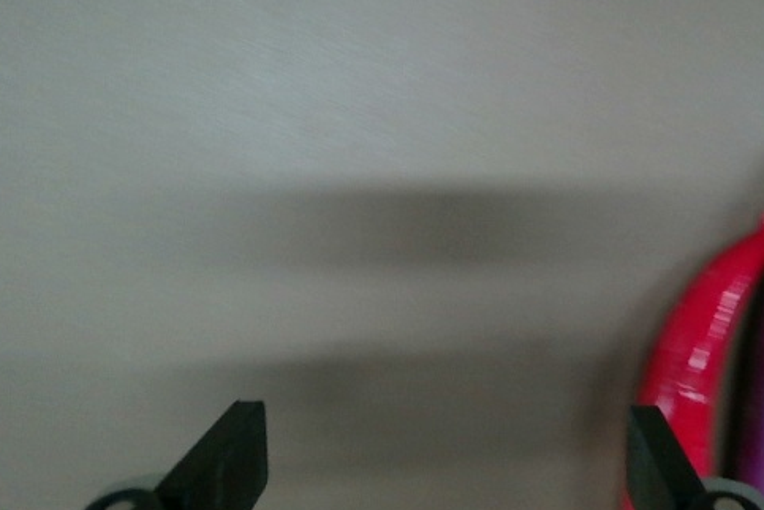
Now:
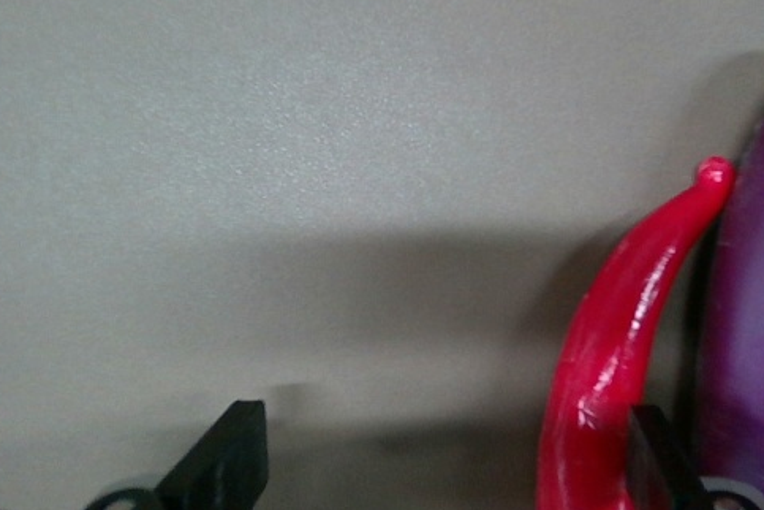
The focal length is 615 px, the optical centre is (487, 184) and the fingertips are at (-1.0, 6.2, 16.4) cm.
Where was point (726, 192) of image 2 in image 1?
out of view
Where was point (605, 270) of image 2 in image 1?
[693, 287]
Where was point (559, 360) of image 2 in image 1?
[660, 347]
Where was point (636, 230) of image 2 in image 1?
[716, 260]
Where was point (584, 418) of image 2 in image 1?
[679, 390]
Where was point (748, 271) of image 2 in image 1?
out of view
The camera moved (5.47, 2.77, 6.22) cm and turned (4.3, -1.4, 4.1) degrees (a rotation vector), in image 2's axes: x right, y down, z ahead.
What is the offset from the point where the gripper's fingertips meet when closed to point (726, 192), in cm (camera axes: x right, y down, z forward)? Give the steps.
Match in image 1: out of view, so can't triangulate
Depth ≈ 16.5 cm
Right of the camera = (x − centre x) × depth / focal length = (726 − 487) × 16.5 / 615 = 6.4 cm
Down from the camera = (y − centre y) × depth / focal length = (192 − 184) × 16.5 / 615 = 0.2 cm
Offset = (right, down, depth) − fingertips = (6.4, 0.2, 16.5) − (-1.0, 6.2, 16.4) = (7.4, -6.0, 0.1) cm
Between the fingers? no
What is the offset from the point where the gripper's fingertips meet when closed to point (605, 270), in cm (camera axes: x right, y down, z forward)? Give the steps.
Match in image 1: (693, 287)
Lens distortion: small
Without the rotation = (693, 287) rotated by (-4.3, 1.4, -4.1) degrees = (722, 320)
Shift in x = 722 − 605 = 117 px
Pixels from centre = 722 − 487 = 235 px
Depth = (focal length × move right − pixels from centre × move ahead) / shift = (615 × 5.47 − 235 × 6.22) / 117 = (3364.05 − 1461.7) / 117 = 1902.35 / 117 = 16.3 cm
Right of the camera = (x − centre x) × depth / focal length = (605 − 487) × 16.3 / 615 = 3.1 cm
Down from the camera = (y − centre y) × depth / focal length = (270 − 184) × 16.3 / 615 = 2.3 cm
Offset = (right, down, depth) − fingertips = (3.1, 2.3, 16.3) − (-1.0, 6.2, 16.4) = (4.1, -3.9, -0.1) cm
Between the fingers? no
